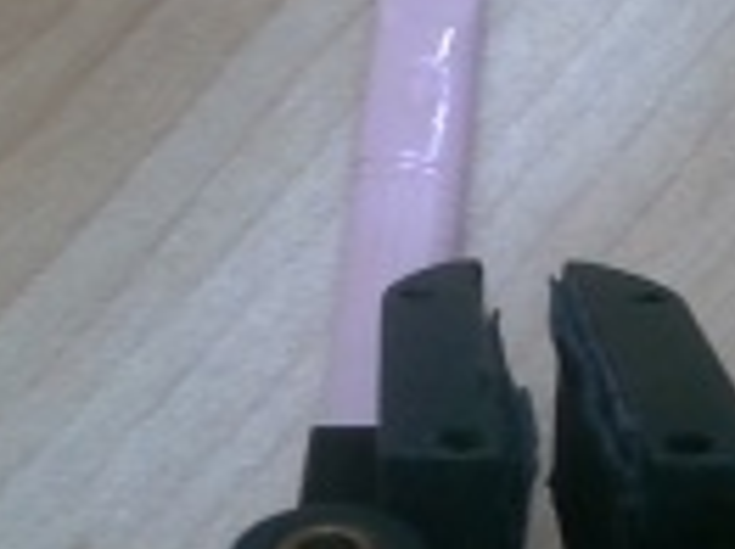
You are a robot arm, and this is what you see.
the handle at (423, 25) z distance from camera ... 15 cm
nearer of the surface at (664, 361) and the surface at (143, 534) ... the surface at (664, 361)
camera depth of the surface at (333, 92) ... 14 cm
measured depth of the surface at (92, 540) ... 13 cm
